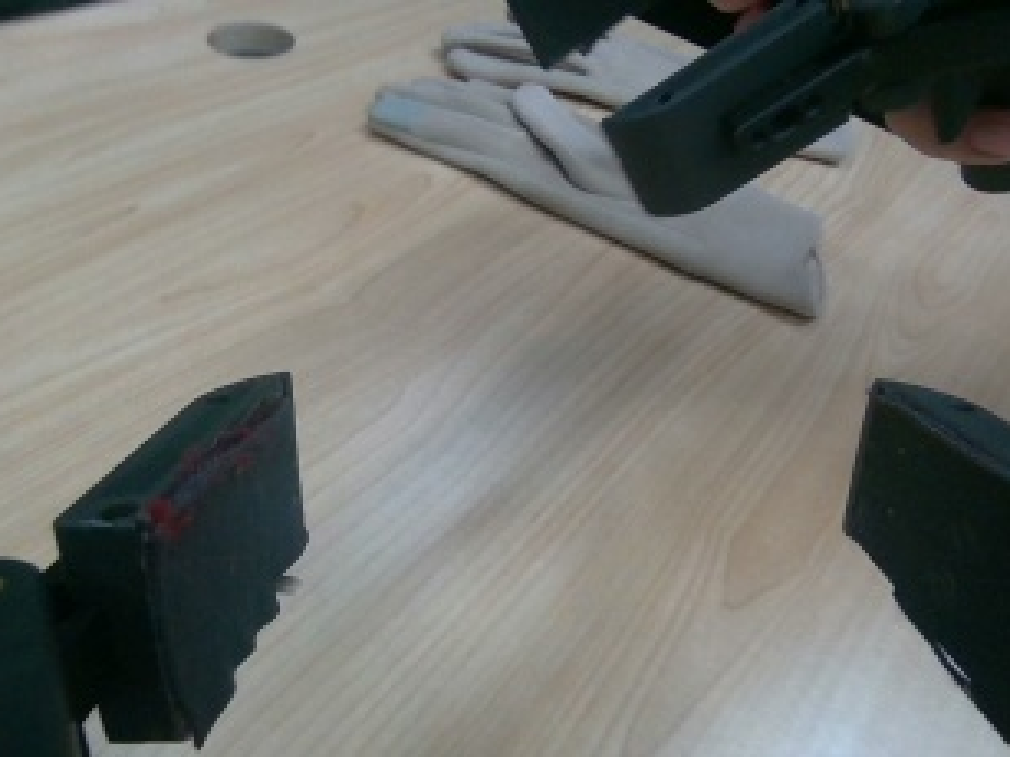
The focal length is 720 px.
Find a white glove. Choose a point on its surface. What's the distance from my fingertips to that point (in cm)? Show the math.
Where the fingertips would meet: at (571, 442), depth ≈ 11.4 cm
White glove: at (501, 133), depth ≈ 35.5 cm
Ahead = object depth − fingertip depth = 35.5 − 11.4 = 24.1 cm
Right of the fingertips ≈ -1.4 cm
Down from the fingertips ≈ -13.8 cm
Total distance = √(ahead² + right² + down²) = √(24.1² + (-1.4)² + (-13.8)²) = 27.8 cm
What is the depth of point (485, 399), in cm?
25.9
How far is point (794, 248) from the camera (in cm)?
33.5
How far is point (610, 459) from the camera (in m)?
0.25
